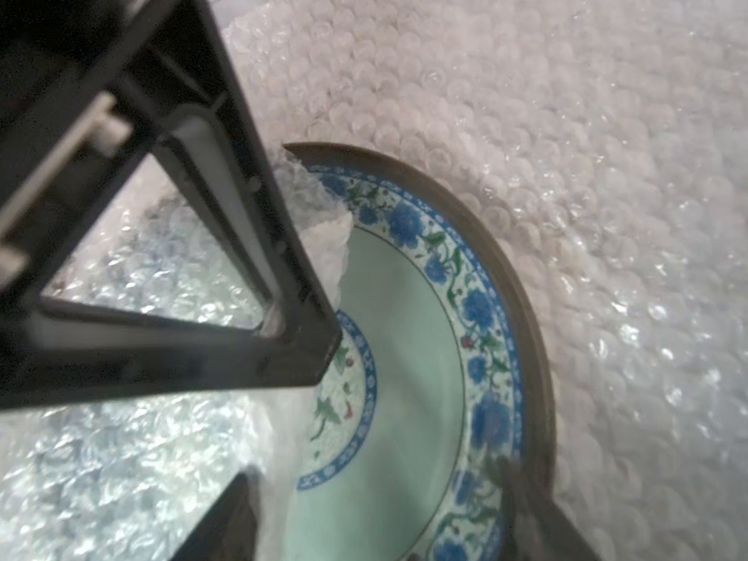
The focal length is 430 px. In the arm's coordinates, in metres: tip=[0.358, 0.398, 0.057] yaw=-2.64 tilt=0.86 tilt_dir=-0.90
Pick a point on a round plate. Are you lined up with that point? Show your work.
Round plate: pixel (436, 387)
Where the gripper would land if lowered straight down: (404, 475)
Gap right in the image ≈ 0.010 m
Gap up in the image ≈ 0.022 m
Image right, in the arm's axes = (cos(yaw), sin(yaw)) = (cos(-2.64), sin(-2.64)) = (-0.877, -0.481)
Image up, in the arm's axes = (-sin(yaw), cos(yaw)) = (0.481, -0.877)
Move = gap right × image right + gap up × image up = 0.010 × (-0.877, -0.481) + 0.022 × (0.481, -0.877) = (0.002, -0.024) m
Target = tip + move = (0.358, 0.398) + (0.002, -0.024) = (0.360, 0.374) m
Distance to move = √(0.002² + (-0.024)²) = 0.024 m
Lined up (within 0.02 m)? 0.024 ≥ 0.02, so no
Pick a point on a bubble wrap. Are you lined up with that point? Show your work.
Bubble wrap: pixel (707, 126)
Where the gripper would land if lowered straight down: (404, 475)
Gap right in the image ≈ 0.102 m
Gap up in the image ≈ 0.099 m
Image right, in the arm's axes = (cos(yaw), sin(yaw)) = (cos(-2.64), sin(-2.64)) = (-0.877, -0.481)
Image up, in the arm's axes = (-sin(yaw), cos(yaw)) = (0.481, -0.877)
Move = gap right × image right + gap up × image up = 0.102 × (-0.877, -0.481) + 0.099 × (0.481, -0.877) = (-0.042, -0.136) m
Target = tip + move = (0.358, 0.398) + (-0.042, -0.136) = (0.316, 0.262) m
Distance to move = √((-0.042)² + (-0.136)²) = 0.142 m
Lined up (within 0.02 m)? 0.142 ≥ 0.02, so no
